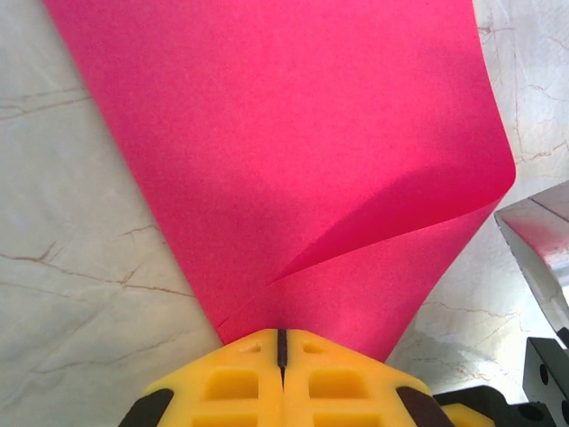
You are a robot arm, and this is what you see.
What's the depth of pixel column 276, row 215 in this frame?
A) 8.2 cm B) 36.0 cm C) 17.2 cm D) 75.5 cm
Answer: A) 8.2 cm
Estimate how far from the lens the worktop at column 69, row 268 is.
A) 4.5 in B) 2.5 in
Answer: B) 2.5 in
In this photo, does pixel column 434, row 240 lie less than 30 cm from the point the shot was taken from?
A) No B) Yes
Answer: B) Yes
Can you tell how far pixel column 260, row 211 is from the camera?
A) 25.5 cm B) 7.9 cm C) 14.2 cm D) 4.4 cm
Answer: B) 7.9 cm
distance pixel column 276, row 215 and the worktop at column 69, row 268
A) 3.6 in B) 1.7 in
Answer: B) 1.7 in
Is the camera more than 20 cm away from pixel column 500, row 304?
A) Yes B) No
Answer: B) No
